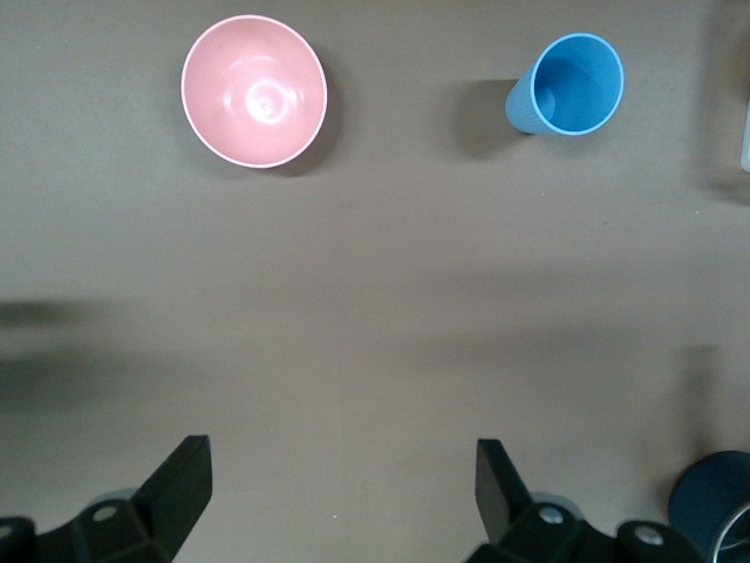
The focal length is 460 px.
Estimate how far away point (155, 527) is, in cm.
11.3
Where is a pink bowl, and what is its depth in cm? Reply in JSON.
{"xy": [253, 79], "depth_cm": 45.9}
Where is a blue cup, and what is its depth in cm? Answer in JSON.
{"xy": [568, 94], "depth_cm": 46.7}
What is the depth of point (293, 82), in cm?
45.8
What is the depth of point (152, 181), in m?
0.487
